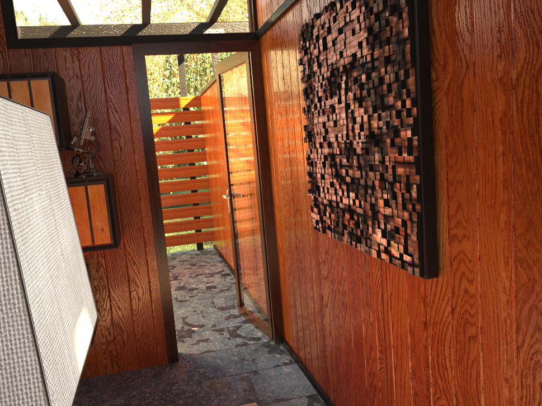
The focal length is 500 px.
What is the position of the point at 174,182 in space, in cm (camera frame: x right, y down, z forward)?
(-120, -25, 616)

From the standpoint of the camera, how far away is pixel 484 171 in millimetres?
1132

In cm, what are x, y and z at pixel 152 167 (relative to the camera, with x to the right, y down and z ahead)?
(-70, -21, 293)

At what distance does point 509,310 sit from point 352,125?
0.80m

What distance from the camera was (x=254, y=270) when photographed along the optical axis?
3.47m

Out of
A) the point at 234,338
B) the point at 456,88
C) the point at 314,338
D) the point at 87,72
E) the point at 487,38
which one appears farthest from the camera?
the point at 234,338

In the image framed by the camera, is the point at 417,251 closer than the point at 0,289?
No

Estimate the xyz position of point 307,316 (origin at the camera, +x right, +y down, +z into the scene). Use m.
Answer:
(0.20, 0.61, 2.65)

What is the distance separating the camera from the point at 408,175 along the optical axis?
1.35 meters

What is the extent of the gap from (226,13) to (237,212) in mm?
1373

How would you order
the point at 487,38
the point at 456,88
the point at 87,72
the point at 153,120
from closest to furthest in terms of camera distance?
1. the point at 487,38
2. the point at 456,88
3. the point at 87,72
4. the point at 153,120

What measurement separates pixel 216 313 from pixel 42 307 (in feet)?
11.9

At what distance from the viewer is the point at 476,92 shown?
3.71 feet

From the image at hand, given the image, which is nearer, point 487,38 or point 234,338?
point 487,38

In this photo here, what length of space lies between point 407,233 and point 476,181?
288mm

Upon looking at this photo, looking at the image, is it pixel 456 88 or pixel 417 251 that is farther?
pixel 417 251

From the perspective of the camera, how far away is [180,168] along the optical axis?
6165 mm

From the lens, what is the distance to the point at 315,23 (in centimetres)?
190

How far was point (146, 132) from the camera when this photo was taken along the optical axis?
2.90 meters

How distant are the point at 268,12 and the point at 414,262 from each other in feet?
6.19

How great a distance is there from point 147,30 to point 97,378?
207cm

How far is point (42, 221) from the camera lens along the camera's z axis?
0.47 metres

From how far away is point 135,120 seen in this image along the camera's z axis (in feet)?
9.46
